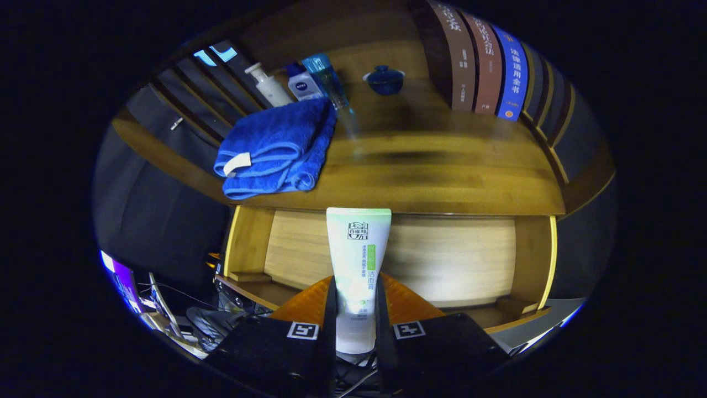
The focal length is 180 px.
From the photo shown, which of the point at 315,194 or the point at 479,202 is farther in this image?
the point at 315,194

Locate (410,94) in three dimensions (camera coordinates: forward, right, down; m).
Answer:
(0.255, 0.094, -0.228)

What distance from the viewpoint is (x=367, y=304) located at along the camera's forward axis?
0.394 ft

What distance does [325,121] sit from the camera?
238 millimetres

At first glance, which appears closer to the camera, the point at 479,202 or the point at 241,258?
the point at 479,202

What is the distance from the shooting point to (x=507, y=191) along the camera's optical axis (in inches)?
5.93

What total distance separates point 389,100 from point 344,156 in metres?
0.156

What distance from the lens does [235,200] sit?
0.265 m

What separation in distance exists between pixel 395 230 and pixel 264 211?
0.850ft

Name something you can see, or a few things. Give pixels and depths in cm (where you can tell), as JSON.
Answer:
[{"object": "small blue-labelled bottle", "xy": [304, 84], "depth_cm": 24.5}, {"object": "clear blue bottle", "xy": [330, 80]}, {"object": "wooden bench", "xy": [441, 171], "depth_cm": 18.5}, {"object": "dark blue lidded bowl", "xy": [384, 80], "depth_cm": 21.9}, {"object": "open drawer", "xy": [458, 256], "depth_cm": 23.7}, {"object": "white pump bottle", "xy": [268, 85], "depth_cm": 22.6}]

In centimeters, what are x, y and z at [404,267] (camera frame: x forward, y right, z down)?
(25.9, 7.2, 10.8)

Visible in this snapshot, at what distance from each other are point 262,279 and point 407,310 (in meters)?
0.322

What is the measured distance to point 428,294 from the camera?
0.235 m

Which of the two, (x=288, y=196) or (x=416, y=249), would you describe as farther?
(x=416, y=249)

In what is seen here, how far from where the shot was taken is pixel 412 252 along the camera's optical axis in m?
0.262

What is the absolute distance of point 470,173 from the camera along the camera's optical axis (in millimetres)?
173

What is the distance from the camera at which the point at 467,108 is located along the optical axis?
19.7 centimetres
